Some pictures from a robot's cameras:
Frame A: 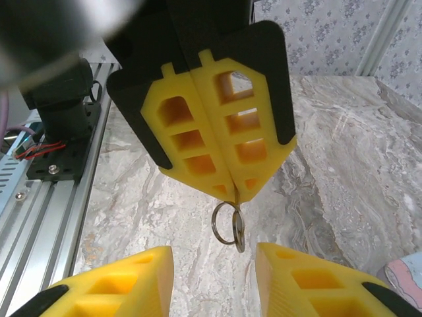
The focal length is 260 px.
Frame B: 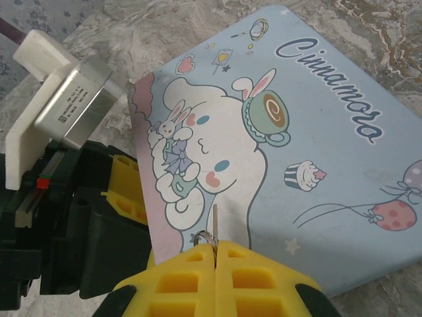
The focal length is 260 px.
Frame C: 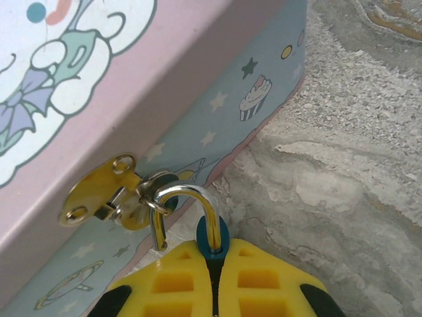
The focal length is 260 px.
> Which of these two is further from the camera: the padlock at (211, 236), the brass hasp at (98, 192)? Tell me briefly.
The padlock.
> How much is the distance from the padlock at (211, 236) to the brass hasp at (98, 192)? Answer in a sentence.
I get 3.8 cm.
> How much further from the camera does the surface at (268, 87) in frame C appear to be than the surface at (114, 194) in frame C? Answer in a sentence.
It's 2.8 cm deeper.
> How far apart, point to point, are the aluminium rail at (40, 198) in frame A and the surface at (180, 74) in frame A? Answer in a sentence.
It comes to 34.3 cm.
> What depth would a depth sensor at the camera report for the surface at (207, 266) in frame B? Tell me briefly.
Maybe 7.3 cm.
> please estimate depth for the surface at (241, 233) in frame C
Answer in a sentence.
It's 11.0 cm away.
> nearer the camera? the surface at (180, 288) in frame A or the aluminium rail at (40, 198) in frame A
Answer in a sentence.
The nearer one is the surface at (180, 288) in frame A.
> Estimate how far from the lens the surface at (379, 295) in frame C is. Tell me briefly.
9.0 cm.
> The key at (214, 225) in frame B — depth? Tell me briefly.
Roughly 10.9 cm.
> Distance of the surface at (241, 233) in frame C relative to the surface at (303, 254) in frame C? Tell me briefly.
About 2.6 cm apart.
